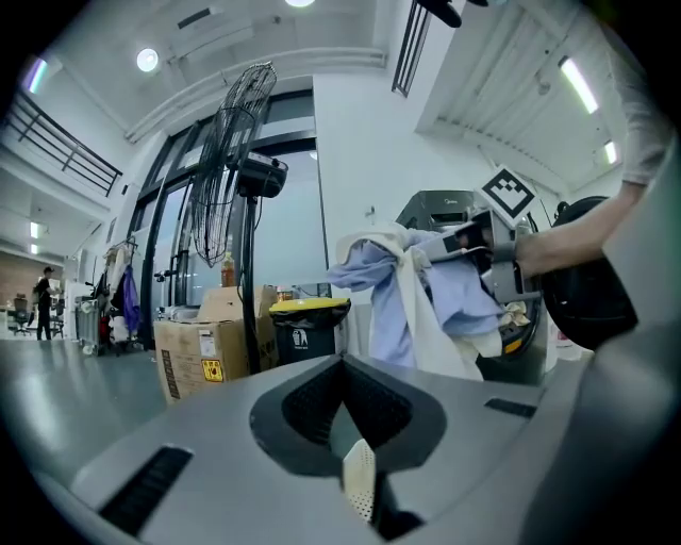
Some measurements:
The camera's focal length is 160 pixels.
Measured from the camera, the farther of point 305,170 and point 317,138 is point 305,170.
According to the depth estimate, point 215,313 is 0.90 m from the camera.
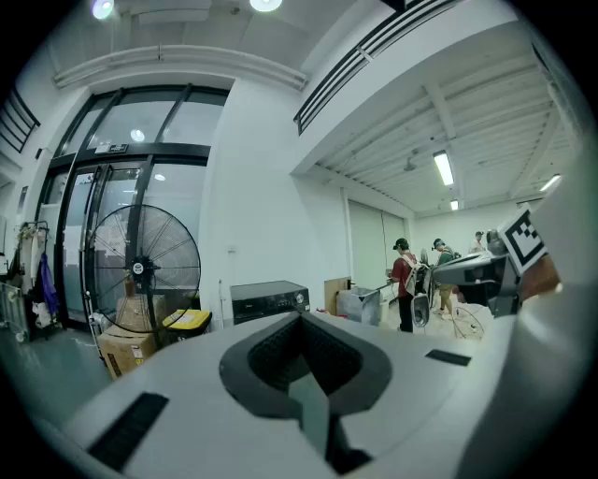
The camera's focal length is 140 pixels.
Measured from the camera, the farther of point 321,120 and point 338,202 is point 338,202.
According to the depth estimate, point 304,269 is 2.03 m from the camera.
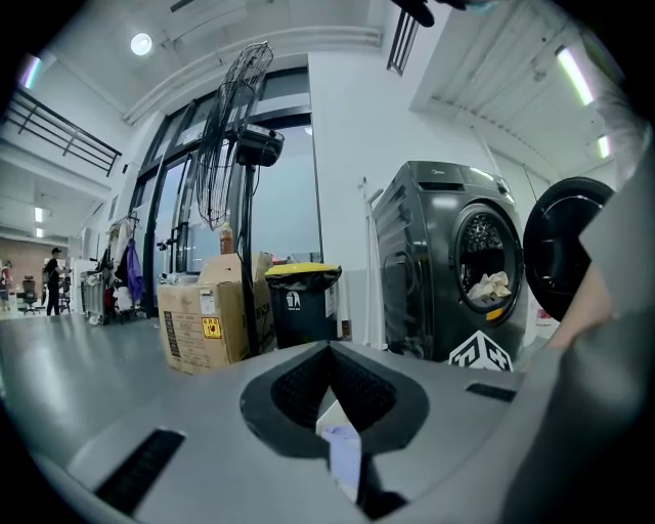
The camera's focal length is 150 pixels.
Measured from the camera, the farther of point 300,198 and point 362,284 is point 300,198.
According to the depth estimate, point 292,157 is 1.65 m from the camera.
